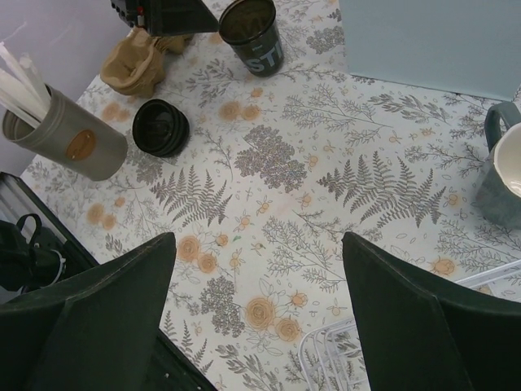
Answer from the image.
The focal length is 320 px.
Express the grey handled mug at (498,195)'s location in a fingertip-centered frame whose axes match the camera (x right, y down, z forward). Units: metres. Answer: (0.215, -0.022, 0.135)
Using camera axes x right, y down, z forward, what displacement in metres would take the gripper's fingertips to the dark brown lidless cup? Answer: (-0.017, -0.281, 0.341)
